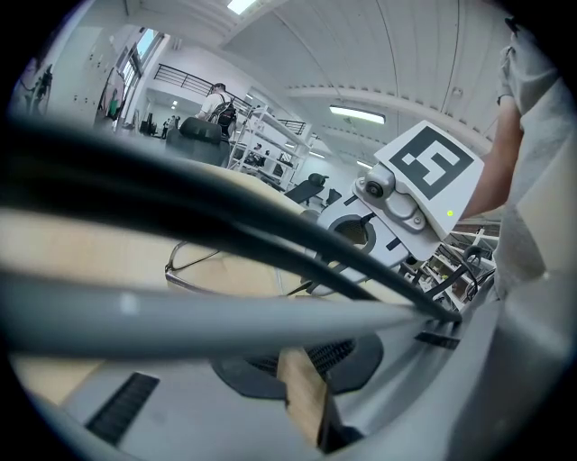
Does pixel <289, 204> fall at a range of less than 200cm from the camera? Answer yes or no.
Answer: yes
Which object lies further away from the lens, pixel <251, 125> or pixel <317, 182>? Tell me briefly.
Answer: Pixel <251, 125> is deeper.
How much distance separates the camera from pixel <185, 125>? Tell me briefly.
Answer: Somewhere near 74.7cm.
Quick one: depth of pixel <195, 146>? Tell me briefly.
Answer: The depth is 86.3cm.
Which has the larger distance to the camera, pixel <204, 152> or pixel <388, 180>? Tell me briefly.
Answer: My answer is pixel <204, 152>.
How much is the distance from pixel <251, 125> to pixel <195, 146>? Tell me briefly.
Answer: They're about 235.5cm apart.
